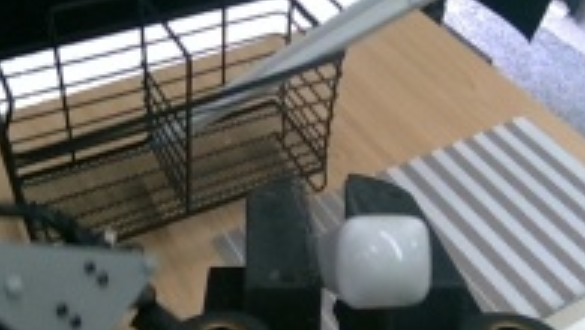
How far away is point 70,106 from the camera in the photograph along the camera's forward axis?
0.532 meters

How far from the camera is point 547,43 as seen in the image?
1.814 m

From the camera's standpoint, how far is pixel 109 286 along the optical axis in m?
0.254

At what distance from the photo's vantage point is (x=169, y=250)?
43.8 centimetres

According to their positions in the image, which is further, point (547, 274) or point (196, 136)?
point (196, 136)

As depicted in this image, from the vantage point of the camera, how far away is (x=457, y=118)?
0.565m

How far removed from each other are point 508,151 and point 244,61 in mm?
241

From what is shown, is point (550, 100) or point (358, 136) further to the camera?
point (550, 100)

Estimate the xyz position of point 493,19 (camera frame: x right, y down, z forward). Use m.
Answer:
(0.564, -0.407, 1.877)

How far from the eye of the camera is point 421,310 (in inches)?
3.01

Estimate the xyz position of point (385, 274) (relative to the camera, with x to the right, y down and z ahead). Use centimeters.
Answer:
(1.1, 1.3, 7.4)

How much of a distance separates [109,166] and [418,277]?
0.439 metres

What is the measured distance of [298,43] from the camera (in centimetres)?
39.7

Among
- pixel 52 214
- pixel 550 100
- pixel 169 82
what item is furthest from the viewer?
pixel 550 100

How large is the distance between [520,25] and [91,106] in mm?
1155

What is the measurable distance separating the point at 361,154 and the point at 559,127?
0.180m

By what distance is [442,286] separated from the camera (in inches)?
2.99

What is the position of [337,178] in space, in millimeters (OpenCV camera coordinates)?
(34, 11, 499)

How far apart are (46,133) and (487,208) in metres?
0.341

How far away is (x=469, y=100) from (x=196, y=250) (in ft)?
0.940

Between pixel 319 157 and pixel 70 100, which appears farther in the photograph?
pixel 70 100

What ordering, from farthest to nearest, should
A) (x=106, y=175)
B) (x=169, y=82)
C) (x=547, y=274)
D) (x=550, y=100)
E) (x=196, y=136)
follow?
(x=550, y=100) > (x=169, y=82) > (x=196, y=136) > (x=106, y=175) > (x=547, y=274)

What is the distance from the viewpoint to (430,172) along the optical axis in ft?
1.680
